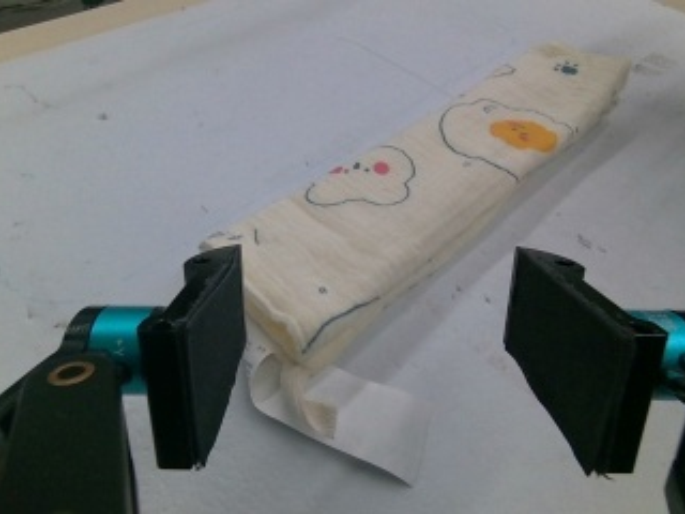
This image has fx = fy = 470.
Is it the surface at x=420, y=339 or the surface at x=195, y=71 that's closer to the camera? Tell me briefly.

Should be the surface at x=420, y=339.

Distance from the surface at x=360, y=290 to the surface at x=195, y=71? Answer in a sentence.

They're about 8.7 inches apart.

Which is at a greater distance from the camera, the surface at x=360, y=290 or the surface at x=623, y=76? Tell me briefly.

Probably the surface at x=623, y=76.

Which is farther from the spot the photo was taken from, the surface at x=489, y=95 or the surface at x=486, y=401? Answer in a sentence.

The surface at x=489, y=95 is deeper.

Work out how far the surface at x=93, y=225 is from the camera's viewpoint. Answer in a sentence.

The surface at x=93, y=225 sits about 8.7 inches away.

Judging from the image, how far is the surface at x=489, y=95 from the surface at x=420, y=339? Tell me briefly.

Estimated: 6.6 inches.

